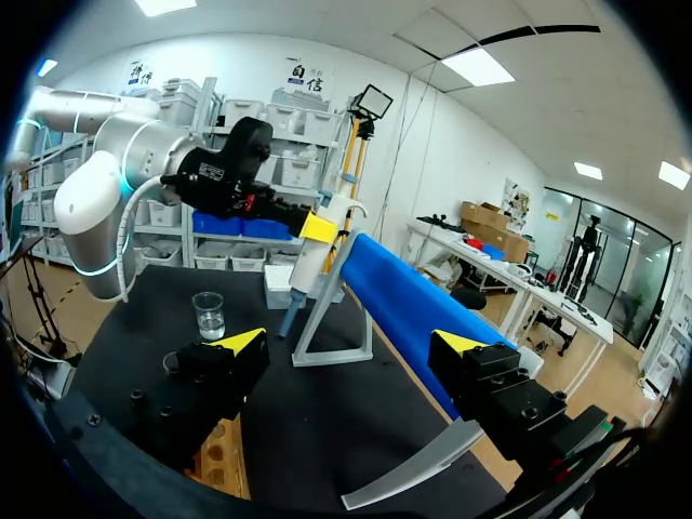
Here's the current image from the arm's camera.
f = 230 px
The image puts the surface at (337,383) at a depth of 36.9 cm.
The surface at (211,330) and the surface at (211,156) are 34.1 cm apart.
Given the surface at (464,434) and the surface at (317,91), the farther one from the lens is the surface at (317,91).
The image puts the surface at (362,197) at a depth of 249.8 cm.
